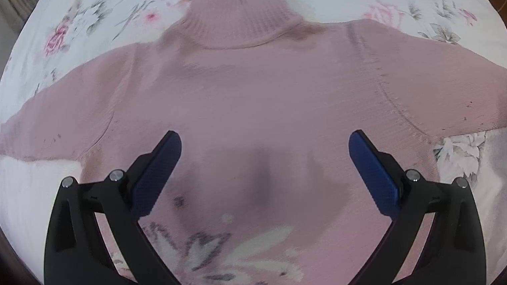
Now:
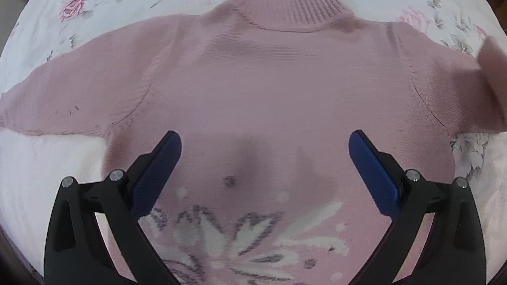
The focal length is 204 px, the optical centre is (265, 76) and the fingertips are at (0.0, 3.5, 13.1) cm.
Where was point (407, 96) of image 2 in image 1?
[375, 103]
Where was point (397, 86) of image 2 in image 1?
[362, 93]
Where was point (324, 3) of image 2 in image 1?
[272, 13]
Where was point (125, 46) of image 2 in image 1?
[93, 77]
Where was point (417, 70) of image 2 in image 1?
[386, 71]
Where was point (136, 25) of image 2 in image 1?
[101, 57]
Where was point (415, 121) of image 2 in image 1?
[386, 132]
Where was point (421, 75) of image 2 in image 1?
[391, 77]
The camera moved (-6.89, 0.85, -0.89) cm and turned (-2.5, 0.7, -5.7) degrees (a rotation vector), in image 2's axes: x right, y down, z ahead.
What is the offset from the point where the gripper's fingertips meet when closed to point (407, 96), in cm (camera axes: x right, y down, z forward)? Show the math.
In image 1: (375, 103)
Lens distortion: too large to triangulate
Depth ≈ 21.9 cm
Right of the camera ≈ 18.6 cm
Down from the camera ≈ 2.5 cm
From the fingertips = (right, down, depth) − fingertips = (18.6, 2.5, 21.9) − (0.0, 3.5, 13.1) = (18.6, -1.0, 8.8) cm
Between the fingers? no
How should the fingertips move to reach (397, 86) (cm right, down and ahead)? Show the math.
In image 1: (362, 93)
Lens distortion: too large to triangulate
Depth ≈ 22.6 cm
Right of the camera ≈ 17.2 cm
Down from the camera ≈ 1.2 cm
From the fingertips = (right, down, depth) − fingertips = (17.2, 1.2, 22.6) − (0.0, 3.5, 13.1) = (17.2, -2.3, 9.5) cm
Between the fingers? no
